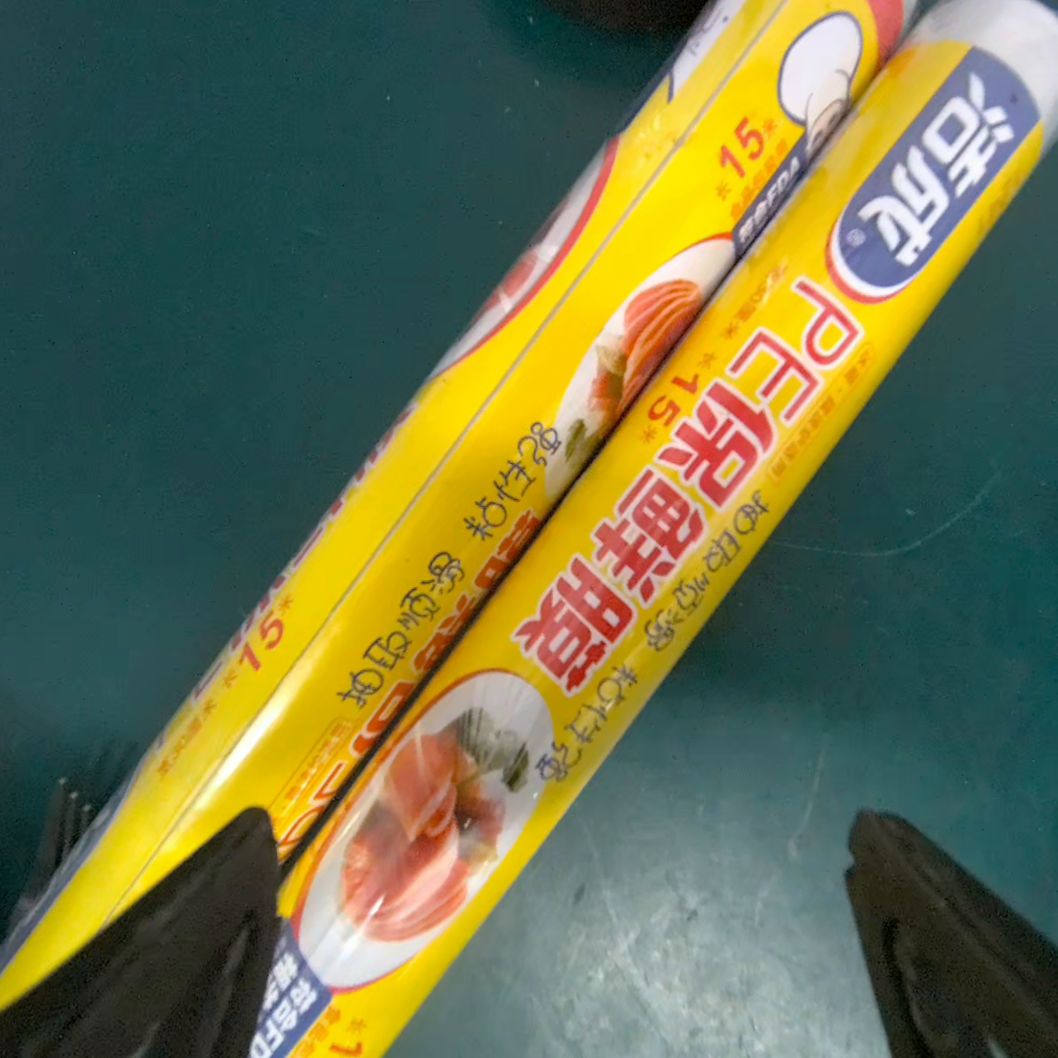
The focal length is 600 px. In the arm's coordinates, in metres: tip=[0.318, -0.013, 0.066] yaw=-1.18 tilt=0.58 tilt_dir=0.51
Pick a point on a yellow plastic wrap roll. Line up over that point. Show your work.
Yellow plastic wrap roll: at (483, 765)
Spot straight below the gripper: (580, 791)
Error right in the picture ≈ -0.018 m
Error up in the picture ≈ 0.005 m
Picture right, in the arm's axes = (cos(yaw), sin(yaw)) = (cos(-1.18), sin(-1.18)) = (0.381, -0.925)
Picture up, in the arm's axes = (-sin(yaw), cos(yaw)) = (0.925, 0.381)
Move = error right × picture right + error up × picture up = -0.018 × (0.381, -0.925) + 0.005 × (0.925, 0.381) = (-0.002, 0.019) m
Goal = tip + move = (0.318, -0.013) + (-0.002, 0.019) = (0.316, 0.006) m
Length of the move = √((-0.002)² + 0.019²) = 0.019 m
Lined up already (within 0.02 m)? 0.019 < 0.02, so yes
